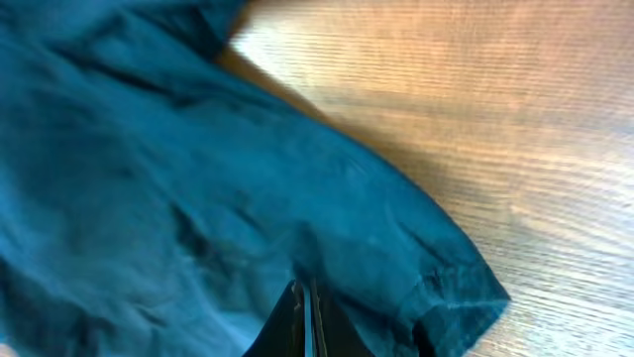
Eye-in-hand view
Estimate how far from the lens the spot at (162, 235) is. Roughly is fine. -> roughly 0.20 m
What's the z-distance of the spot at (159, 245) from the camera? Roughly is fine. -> roughly 0.20 m
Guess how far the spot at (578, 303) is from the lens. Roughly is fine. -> roughly 0.14 m
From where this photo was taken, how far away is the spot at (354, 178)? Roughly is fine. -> roughly 0.16 m
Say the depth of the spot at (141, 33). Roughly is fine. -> roughly 0.18 m
